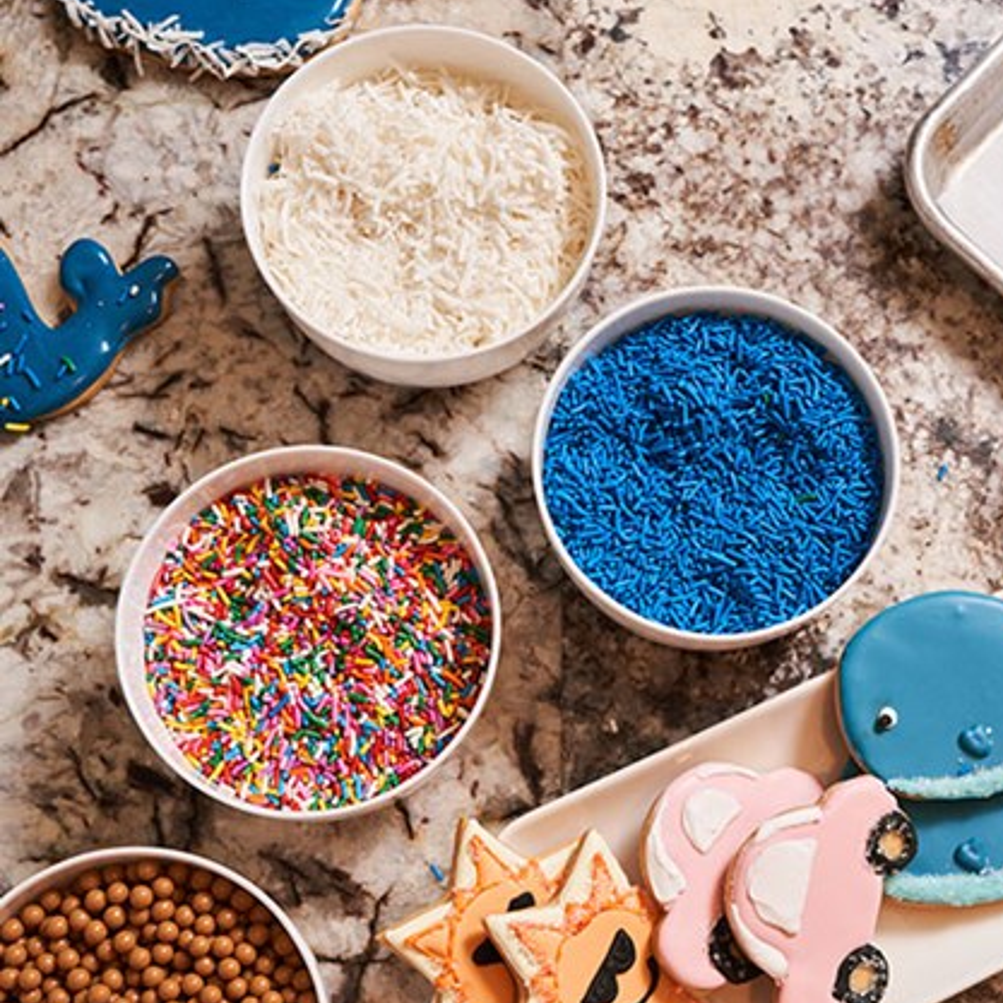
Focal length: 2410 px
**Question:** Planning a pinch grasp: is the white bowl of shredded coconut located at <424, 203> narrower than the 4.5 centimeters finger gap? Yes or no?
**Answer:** no

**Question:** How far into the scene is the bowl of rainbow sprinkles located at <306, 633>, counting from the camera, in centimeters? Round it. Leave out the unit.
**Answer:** 74

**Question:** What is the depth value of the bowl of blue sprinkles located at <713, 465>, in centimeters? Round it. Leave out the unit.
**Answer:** 74

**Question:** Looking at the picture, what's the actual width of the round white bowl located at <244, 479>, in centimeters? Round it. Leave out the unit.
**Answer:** 11

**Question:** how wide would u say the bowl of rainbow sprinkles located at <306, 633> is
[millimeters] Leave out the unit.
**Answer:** 112

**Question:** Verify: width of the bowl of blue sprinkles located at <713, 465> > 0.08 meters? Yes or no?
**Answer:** yes

